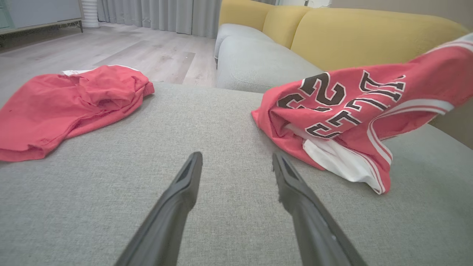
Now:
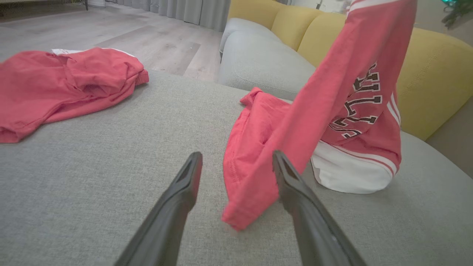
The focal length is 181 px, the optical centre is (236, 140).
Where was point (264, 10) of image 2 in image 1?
[253, 12]
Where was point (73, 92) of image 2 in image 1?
[88, 108]
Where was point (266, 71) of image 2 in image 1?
[263, 71]
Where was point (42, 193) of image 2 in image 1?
[74, 200]
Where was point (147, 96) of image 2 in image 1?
[155, 106]
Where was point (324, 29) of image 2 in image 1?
[314, 24]
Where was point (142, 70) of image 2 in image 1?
[147, 82]
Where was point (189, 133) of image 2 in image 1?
[198, 135]
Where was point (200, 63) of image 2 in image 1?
[197, 71]
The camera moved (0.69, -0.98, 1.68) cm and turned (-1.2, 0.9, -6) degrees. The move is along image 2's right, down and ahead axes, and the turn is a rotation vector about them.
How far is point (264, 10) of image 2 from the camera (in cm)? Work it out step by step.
In image 1: (253, 12)
Lens distortion: small
With the camera's turn undone = (253, 12) rotated by (1.2, -0.9, 6) degrees = (264, 9)
Disparity in y = 9 - 10 = -1 px, too small to triangulate
Depth ~ 242.6 cm
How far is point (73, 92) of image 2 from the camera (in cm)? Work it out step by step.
In image 1: (88, 108)
Lens distortion: too large to triangulate
Depth ~ 23.9 cm
